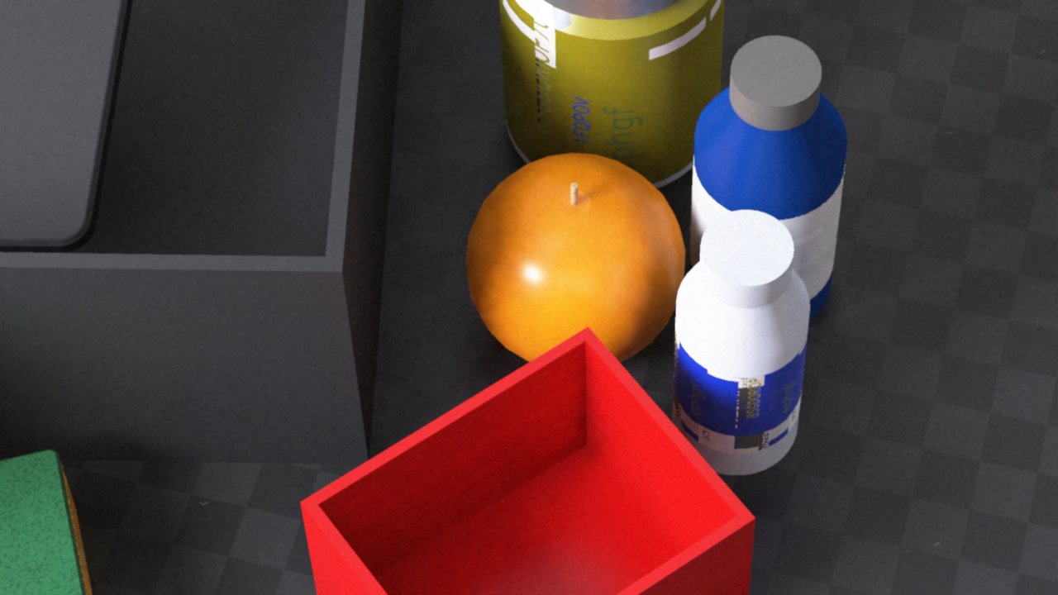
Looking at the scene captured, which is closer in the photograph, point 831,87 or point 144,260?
point 144,260

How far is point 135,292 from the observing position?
2.986 feet

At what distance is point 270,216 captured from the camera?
1.05 metres

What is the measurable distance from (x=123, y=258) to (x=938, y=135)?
0.33 metres

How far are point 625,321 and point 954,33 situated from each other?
21.4 centimetres

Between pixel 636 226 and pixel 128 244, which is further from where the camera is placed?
pixel 128 244

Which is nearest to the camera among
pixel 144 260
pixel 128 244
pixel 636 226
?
pixel 144 260

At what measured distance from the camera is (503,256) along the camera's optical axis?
970mm

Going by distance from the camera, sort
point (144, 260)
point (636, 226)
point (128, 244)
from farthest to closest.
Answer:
1. point (128, 244)
2. point (636, 226)
3. point (144, 260)

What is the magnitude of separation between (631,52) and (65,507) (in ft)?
0.81

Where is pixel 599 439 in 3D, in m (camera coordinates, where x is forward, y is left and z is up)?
(0.979, -0.024, -0.049)

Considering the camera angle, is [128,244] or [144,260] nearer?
[144,260]

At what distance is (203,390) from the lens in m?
0.96

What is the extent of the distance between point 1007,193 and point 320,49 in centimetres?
26.8

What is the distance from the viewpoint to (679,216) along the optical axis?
41.43 inches

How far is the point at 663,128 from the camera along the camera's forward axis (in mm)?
1023

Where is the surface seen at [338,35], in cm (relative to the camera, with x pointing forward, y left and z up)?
(110.0, 7.4, 10.2)

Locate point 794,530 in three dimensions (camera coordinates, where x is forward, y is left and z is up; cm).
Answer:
(97.7, -9.2, -8.0)

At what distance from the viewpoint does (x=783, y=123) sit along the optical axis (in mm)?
935

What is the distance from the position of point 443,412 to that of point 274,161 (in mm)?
128

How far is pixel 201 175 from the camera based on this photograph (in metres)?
1.06

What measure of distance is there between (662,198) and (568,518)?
0.382 feet

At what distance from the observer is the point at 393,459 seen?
91.6cm
